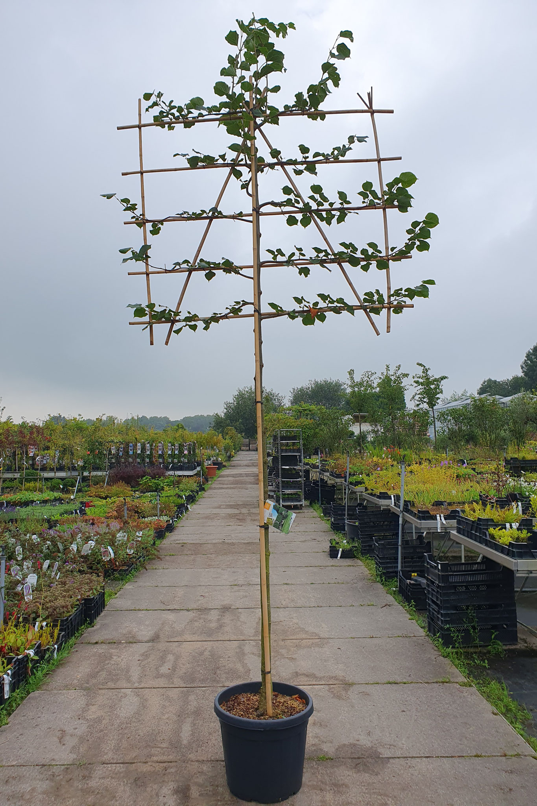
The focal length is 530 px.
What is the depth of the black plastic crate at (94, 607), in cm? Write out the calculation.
Endpoints: (103, 590), (91, 624)
Actual size ≈ 33.9 cm
Size in pixels = sqrt((103 - 91)^2 + (624 - 590)^2) = 36 px
Depth = focal length * actual size / size in pixels = 530 * 33.9 / 36 = 499.1 cm
